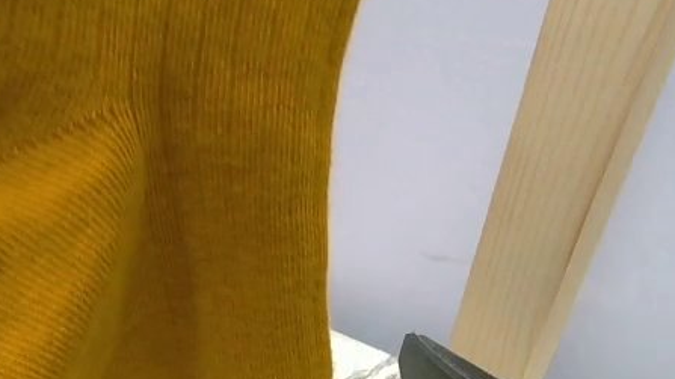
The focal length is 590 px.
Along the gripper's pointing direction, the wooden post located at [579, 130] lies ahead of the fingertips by 0.021 m.
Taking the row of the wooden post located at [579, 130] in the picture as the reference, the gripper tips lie below it.
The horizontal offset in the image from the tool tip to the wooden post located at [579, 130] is 0.076 m right.
